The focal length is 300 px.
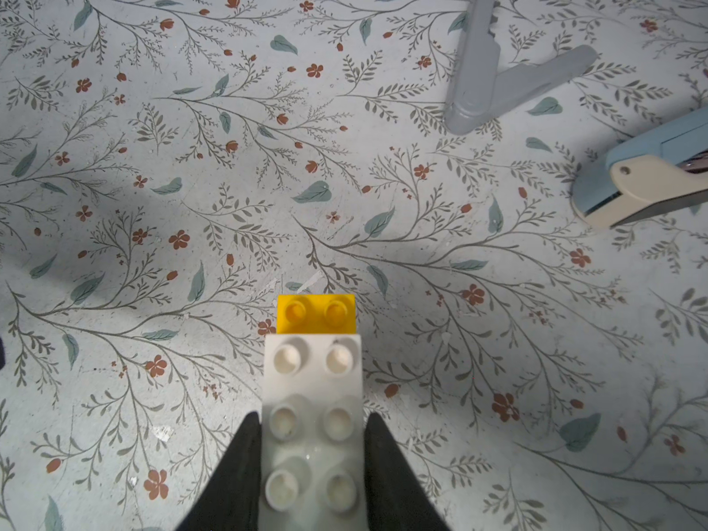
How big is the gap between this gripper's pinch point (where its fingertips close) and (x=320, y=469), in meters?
0.017

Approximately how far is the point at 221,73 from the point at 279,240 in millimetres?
178

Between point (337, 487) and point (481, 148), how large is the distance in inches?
10.94

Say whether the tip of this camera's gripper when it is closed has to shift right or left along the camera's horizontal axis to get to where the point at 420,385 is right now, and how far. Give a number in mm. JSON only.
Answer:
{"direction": "right", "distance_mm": 59}

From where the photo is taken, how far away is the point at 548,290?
25.3 cm

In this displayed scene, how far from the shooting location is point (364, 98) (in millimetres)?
285

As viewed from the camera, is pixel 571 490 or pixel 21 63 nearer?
pixel 571 490

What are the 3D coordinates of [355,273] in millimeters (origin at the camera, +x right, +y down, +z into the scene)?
(0, 6, 243)

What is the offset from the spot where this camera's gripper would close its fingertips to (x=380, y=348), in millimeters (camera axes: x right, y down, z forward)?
(30, 9, 136)

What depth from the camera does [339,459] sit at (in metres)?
0.079

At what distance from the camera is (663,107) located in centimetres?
30.4

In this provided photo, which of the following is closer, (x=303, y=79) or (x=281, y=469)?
(x=281, y=469)

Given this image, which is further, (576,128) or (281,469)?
(576,128)

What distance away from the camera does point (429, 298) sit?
0.798ft

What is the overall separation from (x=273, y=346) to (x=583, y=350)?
0.827ft

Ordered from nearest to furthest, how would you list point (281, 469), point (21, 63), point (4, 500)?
point (281, 469)
point (4, 500)
point (21, 63)

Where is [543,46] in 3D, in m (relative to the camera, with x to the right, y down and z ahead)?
(0.182, -0.200, 0.314)

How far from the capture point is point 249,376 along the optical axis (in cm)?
21.7

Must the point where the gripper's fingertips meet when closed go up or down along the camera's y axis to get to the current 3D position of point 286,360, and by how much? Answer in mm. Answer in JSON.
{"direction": "up", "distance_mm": 25}

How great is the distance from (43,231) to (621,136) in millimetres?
516

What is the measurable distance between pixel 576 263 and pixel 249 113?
30.6cm

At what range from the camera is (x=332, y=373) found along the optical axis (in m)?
0.081

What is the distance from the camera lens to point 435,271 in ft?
0.818

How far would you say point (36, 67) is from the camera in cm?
26.8

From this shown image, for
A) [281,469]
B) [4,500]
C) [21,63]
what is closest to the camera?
[281,469]

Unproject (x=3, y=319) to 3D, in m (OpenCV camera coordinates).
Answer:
(-0.286, 0.041, 0.208)

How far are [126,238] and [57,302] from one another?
71 mm
